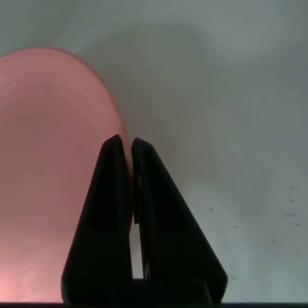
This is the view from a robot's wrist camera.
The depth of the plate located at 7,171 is 160 millimetres.
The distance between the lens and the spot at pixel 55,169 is 149 millimetres.
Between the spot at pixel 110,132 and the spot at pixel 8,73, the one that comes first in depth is the spot at pixel 110,132.
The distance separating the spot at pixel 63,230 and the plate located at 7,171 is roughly 55 millimetres.
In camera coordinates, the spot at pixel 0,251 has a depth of 153 millimetres.
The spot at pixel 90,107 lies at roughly 136 millimetres from the camera.
